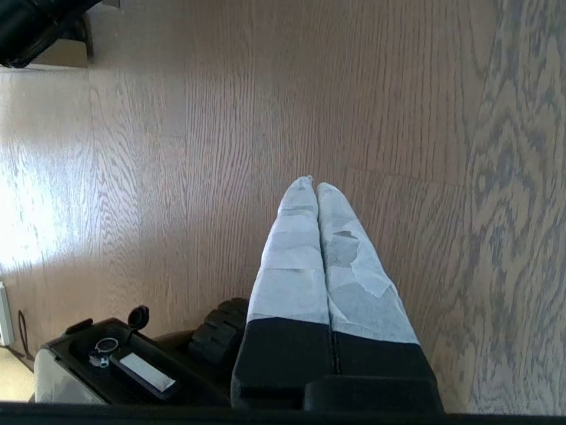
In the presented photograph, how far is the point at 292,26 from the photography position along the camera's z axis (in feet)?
1.399

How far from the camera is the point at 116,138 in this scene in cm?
67.0

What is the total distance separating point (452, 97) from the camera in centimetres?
34.9

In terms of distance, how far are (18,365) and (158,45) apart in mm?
1182

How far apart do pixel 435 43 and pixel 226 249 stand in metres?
0.374

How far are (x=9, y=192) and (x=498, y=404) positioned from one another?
1.181 m

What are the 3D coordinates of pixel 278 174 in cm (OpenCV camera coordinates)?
(-0.5, -4.8, 48.1)

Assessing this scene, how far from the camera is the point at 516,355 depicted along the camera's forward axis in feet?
1.188

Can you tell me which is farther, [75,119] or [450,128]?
[75,119]

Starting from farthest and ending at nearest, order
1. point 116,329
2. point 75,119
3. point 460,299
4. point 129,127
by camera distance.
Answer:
point 75,119 > point 129,127 > point 116,329 > point 460,299

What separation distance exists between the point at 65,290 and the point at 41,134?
0.381 m

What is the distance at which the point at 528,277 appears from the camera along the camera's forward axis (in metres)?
0.343

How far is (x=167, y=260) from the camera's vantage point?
65.9 centimetres

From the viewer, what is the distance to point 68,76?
72.0 centimetres

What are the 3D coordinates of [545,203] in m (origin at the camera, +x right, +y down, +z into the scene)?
(0.223, -0.008, 0.324)

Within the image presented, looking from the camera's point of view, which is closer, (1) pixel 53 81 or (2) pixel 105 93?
(2) pixel 105 93

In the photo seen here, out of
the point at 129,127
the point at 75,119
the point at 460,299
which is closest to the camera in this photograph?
the point at 460,299

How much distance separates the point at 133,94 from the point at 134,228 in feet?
0.779

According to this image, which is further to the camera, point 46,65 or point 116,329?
point 46,65

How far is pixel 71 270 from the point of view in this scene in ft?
2.919

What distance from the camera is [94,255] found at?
2.655ft

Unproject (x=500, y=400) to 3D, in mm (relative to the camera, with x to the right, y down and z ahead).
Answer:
(218, 188, 380)

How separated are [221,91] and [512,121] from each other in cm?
34.1
